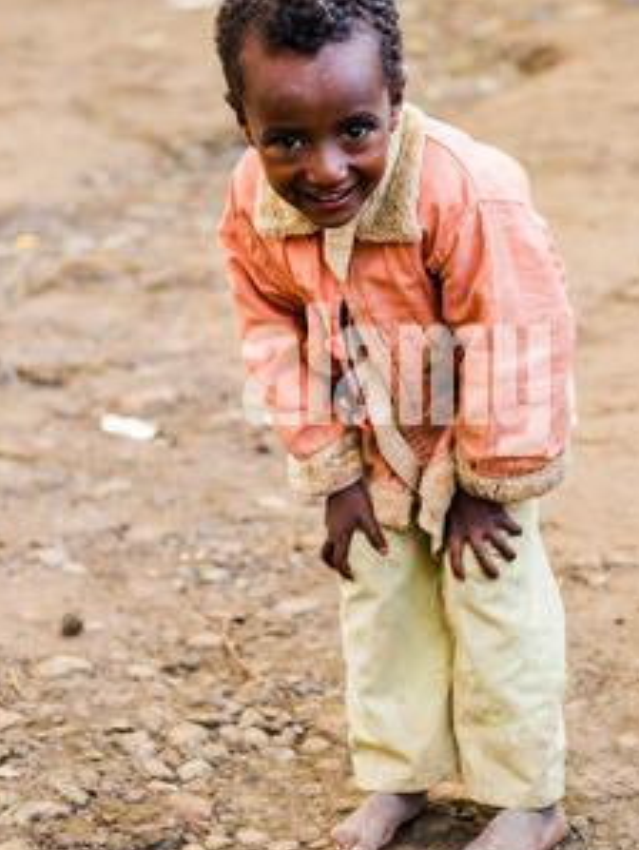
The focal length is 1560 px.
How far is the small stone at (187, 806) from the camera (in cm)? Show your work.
Edges: (167, 804), (211, 815)
Physical size ≈ 7.6 cm
Size in pixels = sqrt((211 - 167)^2 + (815 - 804)^2) = 45 px
Depth = focal length * physical size / size in pixels = 1560 * 7.6 / 45 = 263.5 cm
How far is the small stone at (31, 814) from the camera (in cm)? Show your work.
Edges: (1, 817), (68, 806)
Physical size ≈ 11.2 cm
Size in pixels = sqrt((68 - 1)^2 + (817 - 806)^2) = 68 px
Depth = focal length * physical size / size in pixels = 1560 * 11.2 / 68 = 256.9 cm
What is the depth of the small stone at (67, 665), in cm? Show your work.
Edges: (34, 669), (91, 663)
Physical size ≈ 11.1 cm
Size in pixels = sqrt((91 - 34)^2 + (669 - 663)^2) = 57 px
Depth = focal length * physical size / size in pixels = 1560 * 11.1 / 57 = 303.8 cm
